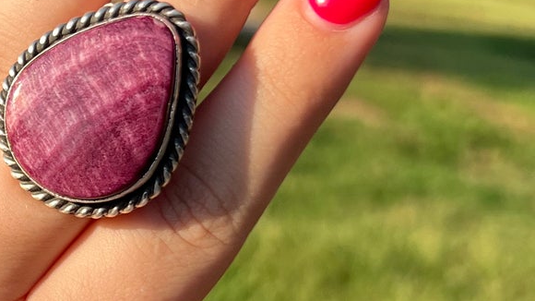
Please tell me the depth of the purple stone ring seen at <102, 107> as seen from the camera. 19.4 cm
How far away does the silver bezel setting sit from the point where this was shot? 19.7 cm
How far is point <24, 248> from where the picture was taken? 20.1 cm
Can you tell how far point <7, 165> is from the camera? 19.9 cm
